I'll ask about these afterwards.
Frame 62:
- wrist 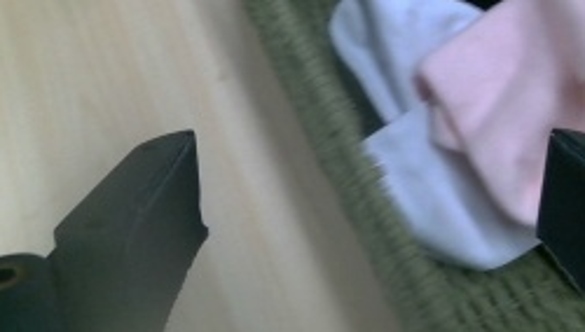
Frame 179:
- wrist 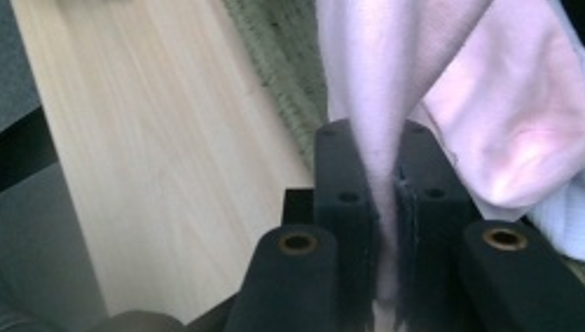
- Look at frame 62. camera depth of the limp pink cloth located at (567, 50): 19.8 centimeters
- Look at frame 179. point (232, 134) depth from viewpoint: 33.9 centimeters
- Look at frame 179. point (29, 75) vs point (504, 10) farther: point (29, 75)
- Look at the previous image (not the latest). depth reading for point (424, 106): 23.4 centimeters
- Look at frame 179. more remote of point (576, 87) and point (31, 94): point (31, 94)
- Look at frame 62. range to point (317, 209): 26.1 centimeters
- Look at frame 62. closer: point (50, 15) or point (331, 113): point (331, 113)
